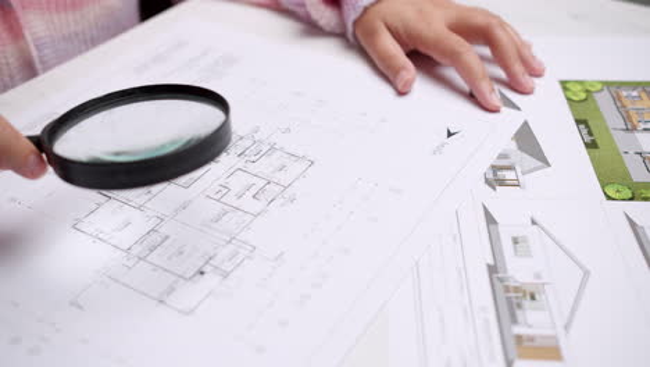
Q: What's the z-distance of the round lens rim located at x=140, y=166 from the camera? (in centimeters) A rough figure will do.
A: The estimated depth of the round lens rim located at x=140, y=166 from the camera is 37 centimeters.
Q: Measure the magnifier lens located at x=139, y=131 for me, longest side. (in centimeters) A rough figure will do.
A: Based on the photo, the length of the magnifier lens located at x=139, y=131 is estimated at 8 centimeters.
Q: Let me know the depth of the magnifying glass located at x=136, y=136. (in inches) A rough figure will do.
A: From the lens, the magnifying glass located at x=136, y=136 is about 16 inches away.
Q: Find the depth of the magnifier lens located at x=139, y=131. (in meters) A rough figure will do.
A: The magnifier lens located at x=139, y=131 has a depth from the camera of 0.40 meters.
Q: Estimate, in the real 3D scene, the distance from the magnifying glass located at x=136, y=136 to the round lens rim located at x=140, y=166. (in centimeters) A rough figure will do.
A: The direct distance between the magnifying glass located at x=136, y=136 and the round lens rim located at x=140, y=166 works out to 3 centimeters.
